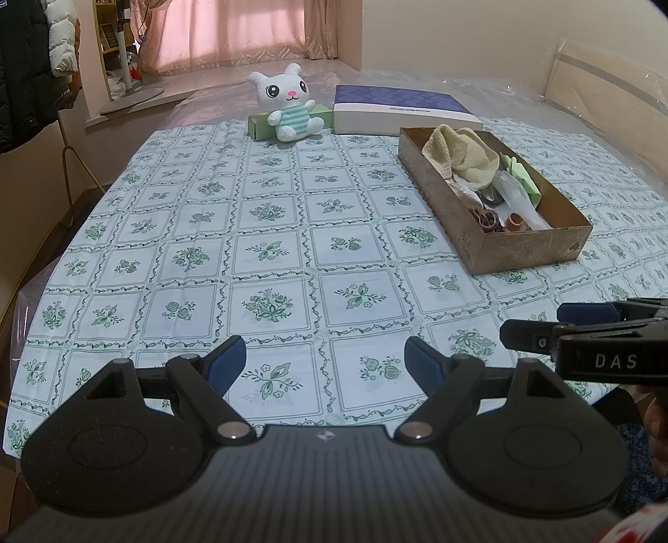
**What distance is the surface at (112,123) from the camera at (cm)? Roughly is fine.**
122 cm.

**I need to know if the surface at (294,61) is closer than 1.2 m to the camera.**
No.

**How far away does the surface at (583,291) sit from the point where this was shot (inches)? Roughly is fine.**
13 in.

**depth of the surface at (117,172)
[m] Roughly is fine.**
1.40 m.

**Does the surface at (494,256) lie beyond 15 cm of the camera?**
Yes.

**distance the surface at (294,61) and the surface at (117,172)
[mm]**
1286 mm.

